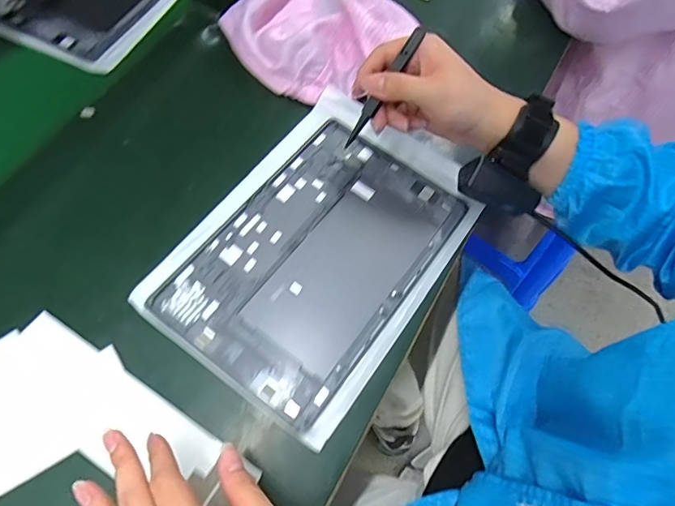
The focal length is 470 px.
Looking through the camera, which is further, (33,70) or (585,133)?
(33,70)

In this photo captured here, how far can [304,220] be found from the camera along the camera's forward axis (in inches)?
17.03

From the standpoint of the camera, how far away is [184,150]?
47.2cm

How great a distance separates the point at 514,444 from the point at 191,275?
29.1 cm

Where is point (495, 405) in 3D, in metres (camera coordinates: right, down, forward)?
(0.168, 0.163, 0.492)

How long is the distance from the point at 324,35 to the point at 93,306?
35.8 cm

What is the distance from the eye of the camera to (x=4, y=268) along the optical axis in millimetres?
392

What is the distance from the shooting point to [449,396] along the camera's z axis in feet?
1.937

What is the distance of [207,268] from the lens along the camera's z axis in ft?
1.336

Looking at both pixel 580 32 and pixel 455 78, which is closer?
pixel 455 78

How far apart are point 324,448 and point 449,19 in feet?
1.704

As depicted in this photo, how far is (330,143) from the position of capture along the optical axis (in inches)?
18.55

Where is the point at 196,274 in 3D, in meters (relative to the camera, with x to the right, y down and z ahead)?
(-0.121, 0.019, 0.405)

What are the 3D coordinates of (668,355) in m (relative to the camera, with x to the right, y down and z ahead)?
(0.181, 0.056, 0.250)

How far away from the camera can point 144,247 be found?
0.416 m

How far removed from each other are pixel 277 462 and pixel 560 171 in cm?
33.0

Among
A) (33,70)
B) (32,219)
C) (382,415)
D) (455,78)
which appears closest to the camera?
(455,78)

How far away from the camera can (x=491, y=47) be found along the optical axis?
0.579 meters

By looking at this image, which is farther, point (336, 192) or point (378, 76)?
point (336, 192)

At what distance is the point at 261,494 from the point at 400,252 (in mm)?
227

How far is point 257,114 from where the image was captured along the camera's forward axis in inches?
19.58

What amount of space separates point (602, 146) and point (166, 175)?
39.2 cm

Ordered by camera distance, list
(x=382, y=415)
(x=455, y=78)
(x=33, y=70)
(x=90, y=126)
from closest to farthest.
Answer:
(x=455, y=78) < (x=90, y=126) < (x=33, y=70) < (x=382, y=415)
